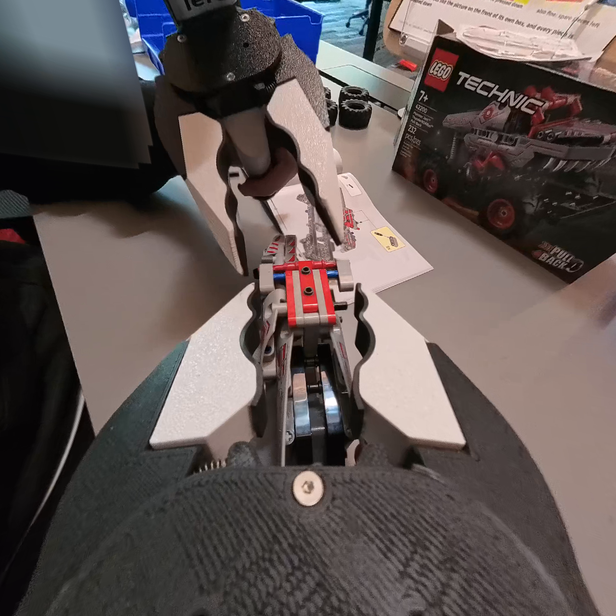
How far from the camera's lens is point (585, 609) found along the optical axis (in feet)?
0.13

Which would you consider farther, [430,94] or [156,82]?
[430,94]

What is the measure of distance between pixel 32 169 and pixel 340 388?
387 mm

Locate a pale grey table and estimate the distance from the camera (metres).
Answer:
(466, 333), 0.237 metres

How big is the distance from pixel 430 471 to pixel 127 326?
9.84 inches

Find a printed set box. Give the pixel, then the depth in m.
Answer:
(520, 160), 0.259 m

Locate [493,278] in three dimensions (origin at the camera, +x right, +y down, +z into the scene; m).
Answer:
(0.198, -0.031, 0.276)

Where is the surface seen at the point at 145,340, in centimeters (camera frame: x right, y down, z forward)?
(-13.7, 2.8, 21.8)

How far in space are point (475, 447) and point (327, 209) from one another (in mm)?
126

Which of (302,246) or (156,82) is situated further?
(302,246)

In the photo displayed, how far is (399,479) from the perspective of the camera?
0.05 metres

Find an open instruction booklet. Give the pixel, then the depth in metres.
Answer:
(383, 253), 0.289 metres

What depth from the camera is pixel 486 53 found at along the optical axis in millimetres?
233

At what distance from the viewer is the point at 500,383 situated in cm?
21.3

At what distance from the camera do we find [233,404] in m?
0.07

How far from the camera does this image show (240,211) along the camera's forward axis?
316 millimetres

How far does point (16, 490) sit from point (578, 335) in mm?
487

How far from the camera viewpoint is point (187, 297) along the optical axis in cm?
24.4

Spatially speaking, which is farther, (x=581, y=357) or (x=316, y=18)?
(x=316, y=18)

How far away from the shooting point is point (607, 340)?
24.0 centimetres
